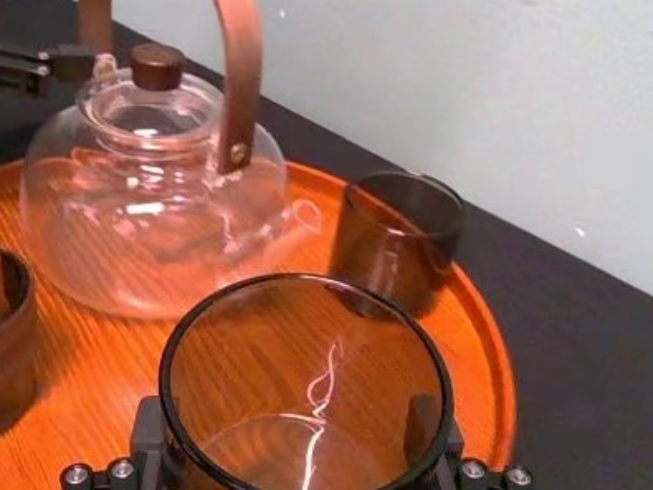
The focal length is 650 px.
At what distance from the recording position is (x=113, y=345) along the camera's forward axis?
0.31 meters

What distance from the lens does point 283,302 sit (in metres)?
0.19

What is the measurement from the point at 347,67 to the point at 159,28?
0.26 metres

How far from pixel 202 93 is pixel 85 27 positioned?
7.6cm

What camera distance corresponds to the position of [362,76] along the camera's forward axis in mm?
530

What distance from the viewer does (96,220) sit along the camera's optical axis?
294 mm

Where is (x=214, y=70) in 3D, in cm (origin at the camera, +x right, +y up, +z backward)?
(-11.3, 17.5, -64.2)

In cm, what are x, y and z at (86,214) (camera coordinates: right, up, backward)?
(-11.2, 1.4, -29.4)

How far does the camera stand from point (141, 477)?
154 millimetres

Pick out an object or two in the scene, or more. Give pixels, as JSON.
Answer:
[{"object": "glass", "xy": [308, 398]}]

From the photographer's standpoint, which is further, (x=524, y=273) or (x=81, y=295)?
(x=524, y=273)

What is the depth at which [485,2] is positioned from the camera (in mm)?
444

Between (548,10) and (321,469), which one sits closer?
(321,469)

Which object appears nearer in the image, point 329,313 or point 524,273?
point 329,313

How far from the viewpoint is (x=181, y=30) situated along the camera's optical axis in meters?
0.66

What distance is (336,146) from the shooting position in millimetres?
539

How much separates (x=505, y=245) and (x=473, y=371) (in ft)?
0.45

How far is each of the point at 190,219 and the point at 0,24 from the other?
0.51 m
